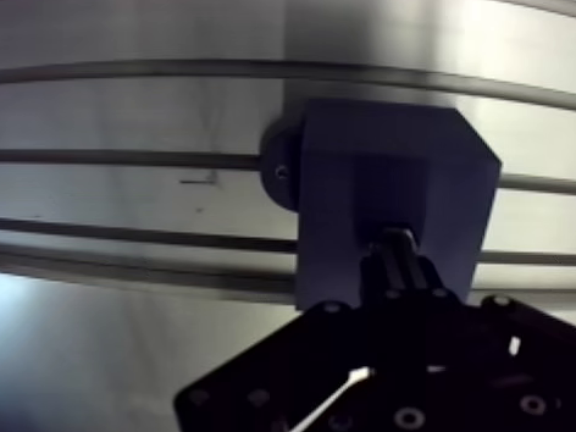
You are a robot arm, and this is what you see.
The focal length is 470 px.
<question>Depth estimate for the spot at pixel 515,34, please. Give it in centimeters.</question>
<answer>19.7</answer>
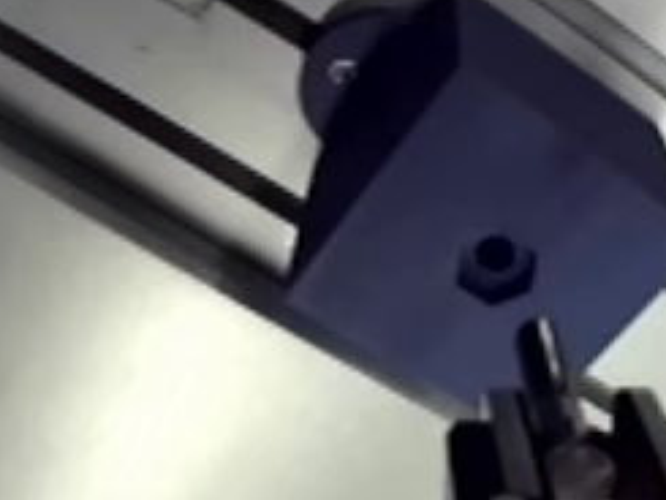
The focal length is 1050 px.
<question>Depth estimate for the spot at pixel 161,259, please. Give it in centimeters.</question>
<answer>32.1</answer>
